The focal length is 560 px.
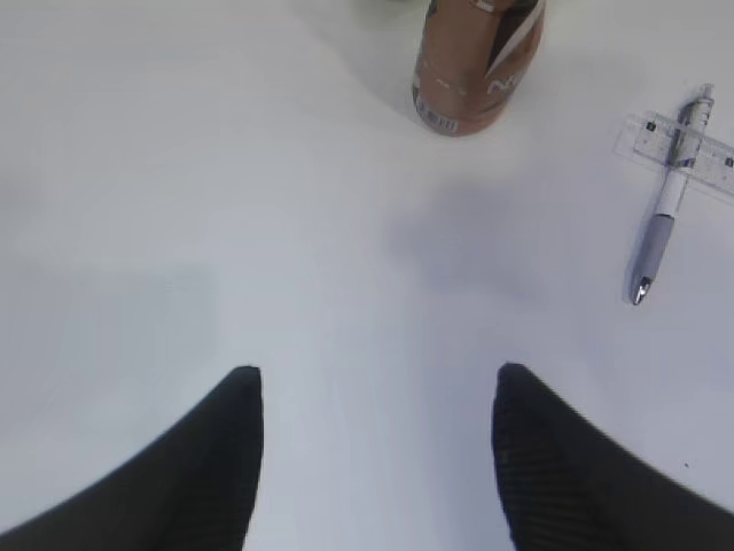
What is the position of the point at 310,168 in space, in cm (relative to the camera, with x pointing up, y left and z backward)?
(5.3, 3.4, -34.0)

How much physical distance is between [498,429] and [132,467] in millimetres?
68

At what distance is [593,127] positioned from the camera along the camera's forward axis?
350 millimetres

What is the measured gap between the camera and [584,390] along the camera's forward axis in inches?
12.44

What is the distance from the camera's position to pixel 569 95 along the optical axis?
1.163ft

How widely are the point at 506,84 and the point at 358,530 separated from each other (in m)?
0.243

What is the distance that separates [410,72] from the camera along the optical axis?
35.6 cm

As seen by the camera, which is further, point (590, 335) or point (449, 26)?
point (590, 335)

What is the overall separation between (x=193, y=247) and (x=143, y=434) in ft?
0.345

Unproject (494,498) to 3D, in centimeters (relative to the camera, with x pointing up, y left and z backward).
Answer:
(-12.9, -6.8, -30.3)

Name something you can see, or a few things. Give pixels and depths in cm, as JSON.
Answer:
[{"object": "ruler", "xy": [716, 160], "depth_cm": 34.6}, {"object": "pen", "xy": [664, 207], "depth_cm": 33.2}]

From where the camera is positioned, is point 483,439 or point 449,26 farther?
point 483,439

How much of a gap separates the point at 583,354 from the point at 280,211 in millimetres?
192

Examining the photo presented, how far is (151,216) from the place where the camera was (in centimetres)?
33.2

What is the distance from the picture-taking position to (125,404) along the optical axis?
30.9 cm

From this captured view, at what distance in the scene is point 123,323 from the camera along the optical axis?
0.318 meters

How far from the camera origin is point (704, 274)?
0.331m

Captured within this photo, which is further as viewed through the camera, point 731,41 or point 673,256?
point 731,41
